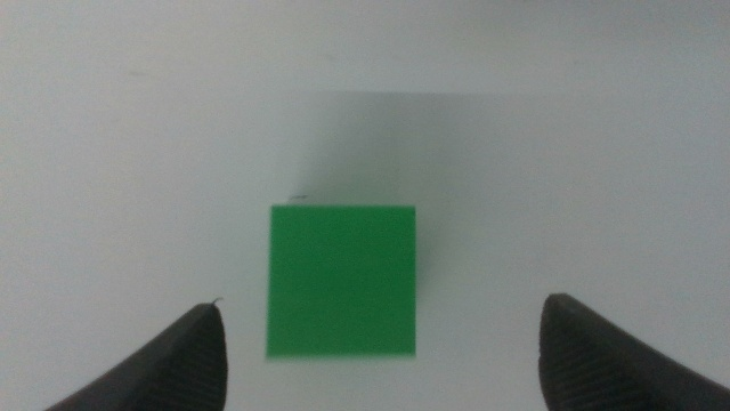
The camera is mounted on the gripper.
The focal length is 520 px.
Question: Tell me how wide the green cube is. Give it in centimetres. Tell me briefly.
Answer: About 5.1 cm.

